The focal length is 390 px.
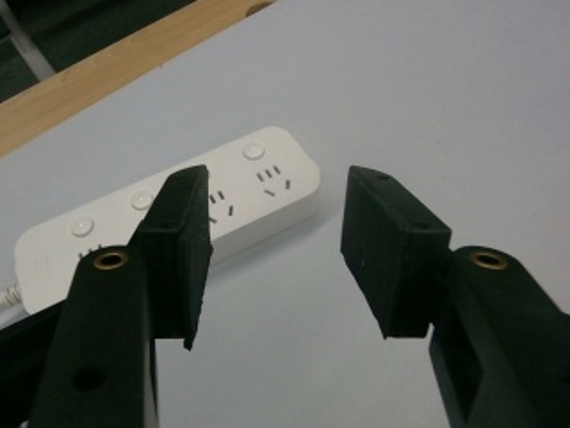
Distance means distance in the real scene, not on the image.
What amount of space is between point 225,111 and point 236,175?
0.341 feet

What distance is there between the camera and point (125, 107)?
34.3 cm

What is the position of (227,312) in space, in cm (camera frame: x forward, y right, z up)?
(24.8, -3.8, -6.4)

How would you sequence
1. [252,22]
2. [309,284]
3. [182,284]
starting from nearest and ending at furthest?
[182,284] < [309,284] < [252,22]

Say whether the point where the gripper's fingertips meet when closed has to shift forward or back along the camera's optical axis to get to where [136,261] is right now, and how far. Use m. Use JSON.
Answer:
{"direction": "back", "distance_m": 0.038}

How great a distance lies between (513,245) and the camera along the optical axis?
0.27 metres

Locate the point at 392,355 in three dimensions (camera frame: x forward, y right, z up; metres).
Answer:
(0.235, 0.063, -0.084)

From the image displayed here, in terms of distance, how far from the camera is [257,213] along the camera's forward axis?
0.815 ft

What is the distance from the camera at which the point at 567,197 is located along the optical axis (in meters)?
0.29

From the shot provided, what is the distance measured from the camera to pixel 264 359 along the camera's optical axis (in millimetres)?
234

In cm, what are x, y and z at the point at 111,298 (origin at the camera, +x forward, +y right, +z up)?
(6.4, -3.0, -1.5)

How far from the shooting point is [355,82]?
0.36 m

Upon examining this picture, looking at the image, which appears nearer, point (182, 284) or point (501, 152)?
point (182, 284)

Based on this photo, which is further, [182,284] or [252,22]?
[252,22]

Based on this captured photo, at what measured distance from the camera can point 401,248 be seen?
0.270 feet

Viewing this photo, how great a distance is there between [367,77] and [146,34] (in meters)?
0.26

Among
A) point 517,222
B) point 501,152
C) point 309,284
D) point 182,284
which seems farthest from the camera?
point 501,152

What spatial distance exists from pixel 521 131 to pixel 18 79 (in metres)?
1.59

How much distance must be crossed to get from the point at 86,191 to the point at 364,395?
248 millimetres

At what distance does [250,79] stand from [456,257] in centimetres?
32.2

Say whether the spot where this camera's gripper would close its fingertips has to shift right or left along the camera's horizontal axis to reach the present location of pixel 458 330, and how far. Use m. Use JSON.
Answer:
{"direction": "right", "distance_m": 0.033}

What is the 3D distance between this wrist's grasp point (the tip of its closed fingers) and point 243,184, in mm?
152

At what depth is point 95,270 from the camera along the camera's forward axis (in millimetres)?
70

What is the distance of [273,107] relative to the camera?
345 mm

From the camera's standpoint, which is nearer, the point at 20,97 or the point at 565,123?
the point at 565,123

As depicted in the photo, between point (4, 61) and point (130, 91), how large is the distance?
4.767 feet

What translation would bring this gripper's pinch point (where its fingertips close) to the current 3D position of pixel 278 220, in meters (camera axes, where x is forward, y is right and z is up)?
(0.150, -0.005, -0.002)
